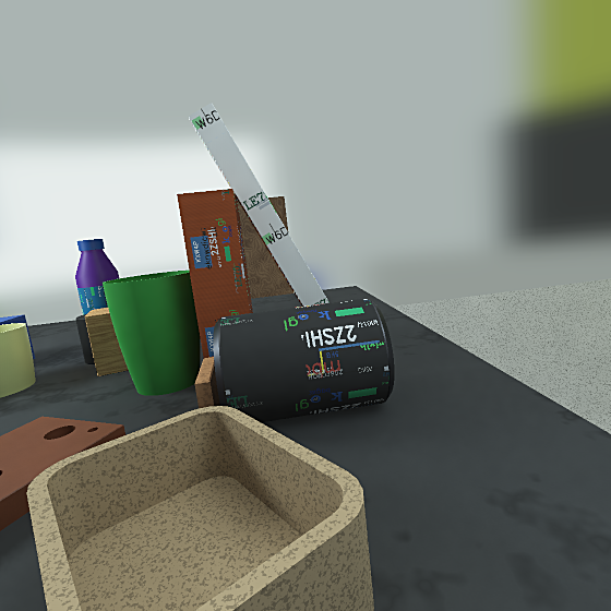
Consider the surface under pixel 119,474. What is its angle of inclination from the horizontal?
90 deg.
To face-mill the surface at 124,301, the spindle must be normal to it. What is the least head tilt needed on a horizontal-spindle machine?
2 deg.
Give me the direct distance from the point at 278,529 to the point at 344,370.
102 mm.
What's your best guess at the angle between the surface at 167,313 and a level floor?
86 deg.
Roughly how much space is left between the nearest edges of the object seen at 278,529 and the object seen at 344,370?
32 mm.
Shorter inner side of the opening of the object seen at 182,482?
74 mm.
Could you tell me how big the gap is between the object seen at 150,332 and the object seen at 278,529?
145 mm.
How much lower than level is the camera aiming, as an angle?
10 deg.
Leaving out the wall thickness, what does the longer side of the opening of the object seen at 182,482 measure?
101 mm.
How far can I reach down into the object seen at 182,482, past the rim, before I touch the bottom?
36 mm.
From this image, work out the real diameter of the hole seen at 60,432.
18 mm.
